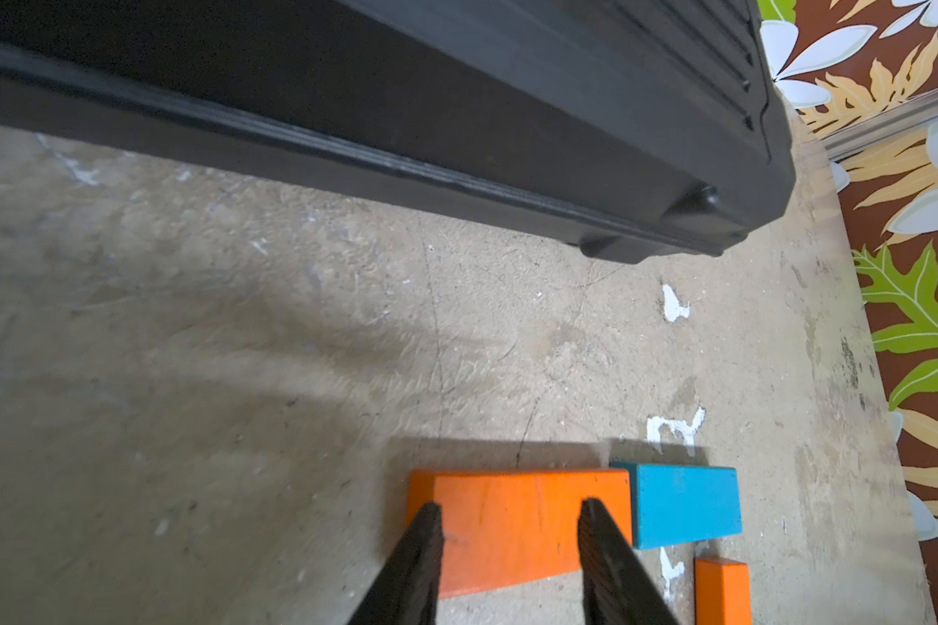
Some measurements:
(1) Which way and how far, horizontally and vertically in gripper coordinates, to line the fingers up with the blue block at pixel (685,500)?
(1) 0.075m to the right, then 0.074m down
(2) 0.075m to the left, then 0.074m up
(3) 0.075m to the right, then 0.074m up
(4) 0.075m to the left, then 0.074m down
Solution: (1)
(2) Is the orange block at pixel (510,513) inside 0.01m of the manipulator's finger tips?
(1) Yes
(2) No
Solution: (2)
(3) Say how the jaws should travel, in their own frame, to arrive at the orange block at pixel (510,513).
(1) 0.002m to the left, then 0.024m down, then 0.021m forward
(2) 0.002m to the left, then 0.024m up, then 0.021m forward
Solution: (1)
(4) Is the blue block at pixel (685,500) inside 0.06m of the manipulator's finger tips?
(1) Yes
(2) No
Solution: (2)
